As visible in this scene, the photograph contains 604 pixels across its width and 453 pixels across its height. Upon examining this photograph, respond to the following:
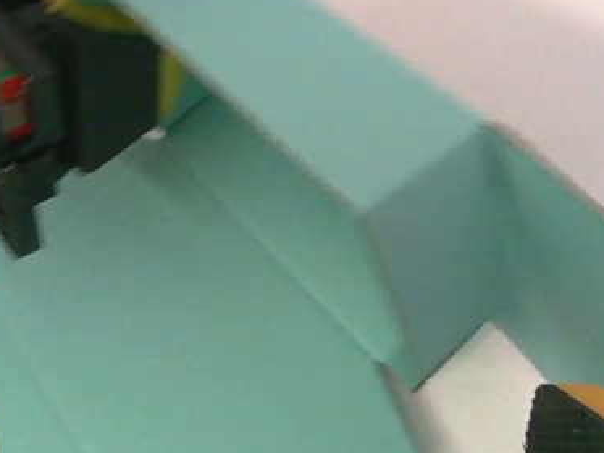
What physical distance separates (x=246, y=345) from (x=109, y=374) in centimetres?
6.7

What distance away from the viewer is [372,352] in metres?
0.24

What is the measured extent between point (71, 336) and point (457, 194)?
7.92 inches

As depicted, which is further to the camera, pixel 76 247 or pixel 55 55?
pixel 76 247

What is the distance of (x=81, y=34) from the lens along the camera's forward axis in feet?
0.62

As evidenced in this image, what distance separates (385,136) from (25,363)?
0.22 m

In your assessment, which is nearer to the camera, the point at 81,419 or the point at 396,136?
the point at 396,136

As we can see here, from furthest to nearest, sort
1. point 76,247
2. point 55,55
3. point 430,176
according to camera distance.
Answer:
point 76,247 → point 55,55 → point 430,176

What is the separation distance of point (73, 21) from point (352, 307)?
5.70 inches

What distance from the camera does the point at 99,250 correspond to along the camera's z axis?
29.7cm

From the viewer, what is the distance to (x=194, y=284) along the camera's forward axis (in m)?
0.28

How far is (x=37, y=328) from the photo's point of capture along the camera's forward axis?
0.973ft

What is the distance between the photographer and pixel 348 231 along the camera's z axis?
0.26 m

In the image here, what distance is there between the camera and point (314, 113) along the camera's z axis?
6.26 inches

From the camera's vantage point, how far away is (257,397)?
0.824 ft

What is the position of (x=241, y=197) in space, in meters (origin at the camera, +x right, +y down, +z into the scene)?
(-0.027, -0.013, 0.279)

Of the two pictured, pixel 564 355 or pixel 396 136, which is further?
pixel 564 355

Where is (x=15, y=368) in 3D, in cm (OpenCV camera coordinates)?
(-13.5, 6.7, 29.4)

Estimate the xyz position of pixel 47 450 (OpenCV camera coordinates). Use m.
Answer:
(-0.112, 0.098, 0.276)

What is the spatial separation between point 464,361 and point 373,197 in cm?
10.6

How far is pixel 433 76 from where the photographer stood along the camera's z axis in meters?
0.27

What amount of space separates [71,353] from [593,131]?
238 millimetres

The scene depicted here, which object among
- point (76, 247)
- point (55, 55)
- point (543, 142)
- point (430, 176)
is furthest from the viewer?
point (76, 247)
